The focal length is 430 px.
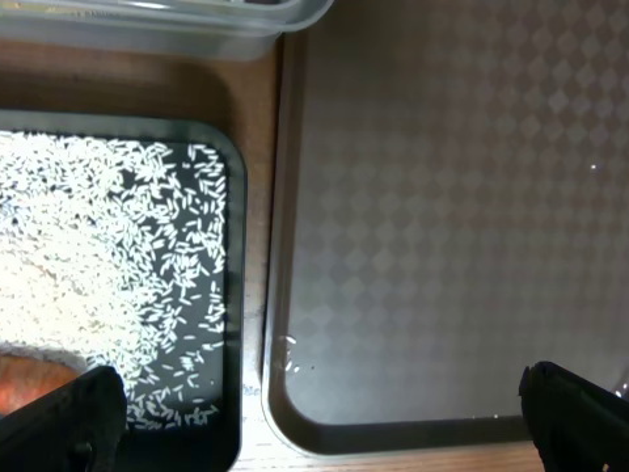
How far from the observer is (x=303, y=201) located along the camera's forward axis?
0.245 meters

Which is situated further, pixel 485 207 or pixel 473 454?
pixel 473 454

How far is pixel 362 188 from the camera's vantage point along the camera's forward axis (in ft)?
0.823

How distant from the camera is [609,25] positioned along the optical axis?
0.265m

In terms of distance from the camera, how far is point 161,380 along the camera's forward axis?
0.246 metres

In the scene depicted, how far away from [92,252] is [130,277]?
2.3 centimetres

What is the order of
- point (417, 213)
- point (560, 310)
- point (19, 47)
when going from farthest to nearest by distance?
point (560, 310), point (417, 213), point (19, 47)

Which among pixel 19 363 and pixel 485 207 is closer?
pixel 19 363

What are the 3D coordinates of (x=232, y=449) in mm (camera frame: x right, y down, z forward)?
(-47, 123, 246)

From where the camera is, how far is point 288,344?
0.258 meters

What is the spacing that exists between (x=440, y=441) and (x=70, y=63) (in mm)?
313

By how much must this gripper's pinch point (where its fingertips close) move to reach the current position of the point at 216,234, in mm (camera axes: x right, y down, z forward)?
(-55, -35, 143)

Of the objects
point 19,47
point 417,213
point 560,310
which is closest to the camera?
point 19,47

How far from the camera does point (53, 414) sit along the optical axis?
0.237ft

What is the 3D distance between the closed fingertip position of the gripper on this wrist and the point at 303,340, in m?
0.167

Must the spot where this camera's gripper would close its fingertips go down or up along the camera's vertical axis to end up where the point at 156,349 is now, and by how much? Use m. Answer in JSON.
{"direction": "down", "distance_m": 0.030}

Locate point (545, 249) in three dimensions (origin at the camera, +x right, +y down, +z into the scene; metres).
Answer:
(0.156, 0.009, 0.283)

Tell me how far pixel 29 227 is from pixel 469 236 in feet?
0.820

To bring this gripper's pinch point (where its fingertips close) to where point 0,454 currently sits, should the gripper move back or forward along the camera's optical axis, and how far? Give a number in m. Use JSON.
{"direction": "back", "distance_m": 0.034}

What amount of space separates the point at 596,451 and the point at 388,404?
22.1 cm

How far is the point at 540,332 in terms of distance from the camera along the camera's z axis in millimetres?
293

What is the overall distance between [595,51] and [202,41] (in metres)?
0.242

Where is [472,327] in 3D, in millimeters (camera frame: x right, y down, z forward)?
(105, 61, 282)

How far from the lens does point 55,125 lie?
212 mm

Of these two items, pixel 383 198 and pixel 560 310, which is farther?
pixel 560 310

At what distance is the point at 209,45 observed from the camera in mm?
221
